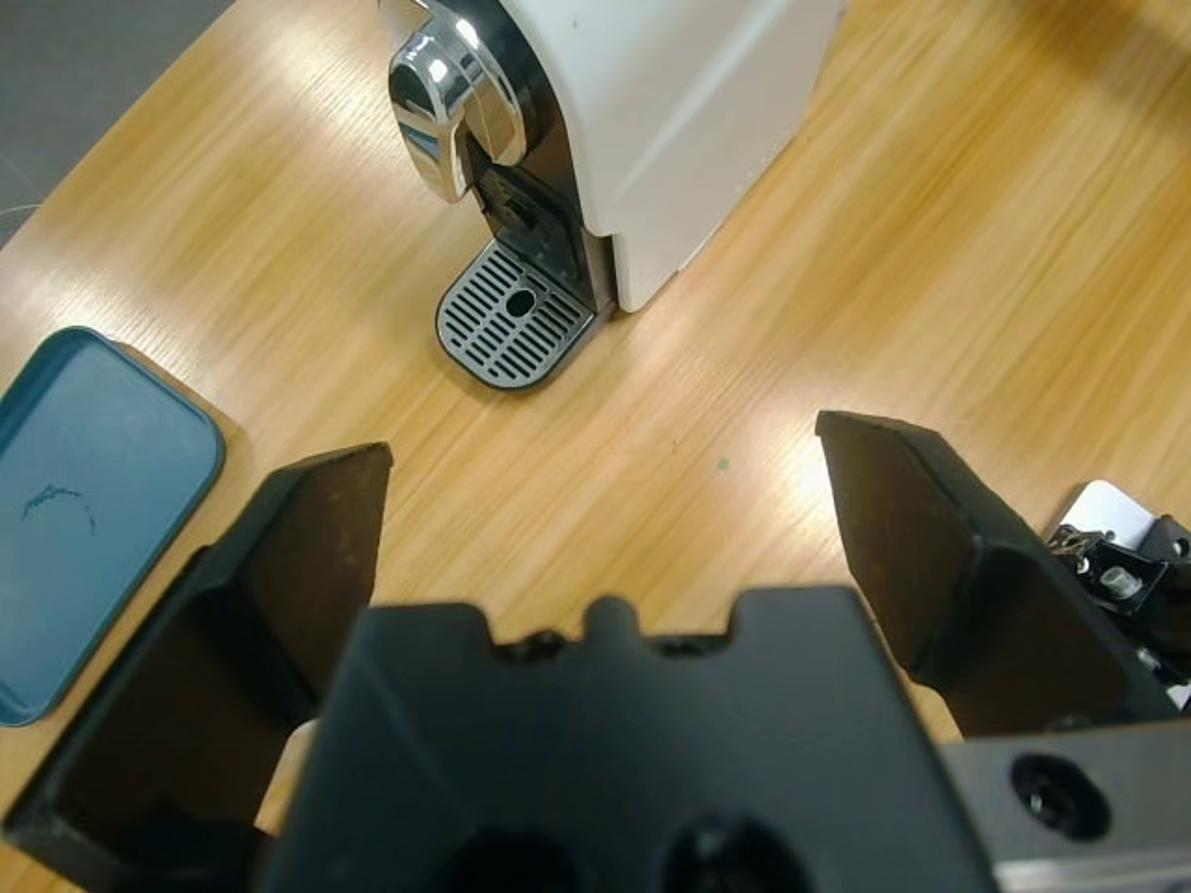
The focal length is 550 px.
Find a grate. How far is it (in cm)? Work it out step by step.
Location: (510, 324)
Opposite edges: (458, 282), (558, 364)
Size in pixels = √((558 − 458)² + (364 − 282)²) = 129 px
Actual size ≈ 8.3 cm
Distance from the camera = focal length × actual size ÷ size in pixels = 550 × 8.3 ÷ 129 = 35.4 cm
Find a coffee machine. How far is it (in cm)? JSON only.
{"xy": [605, 129], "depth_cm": 19.5}
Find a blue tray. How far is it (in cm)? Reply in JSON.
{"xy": [108, 456], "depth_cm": 36.6}
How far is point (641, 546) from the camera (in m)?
0.337
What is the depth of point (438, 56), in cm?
17.5
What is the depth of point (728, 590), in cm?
32.9
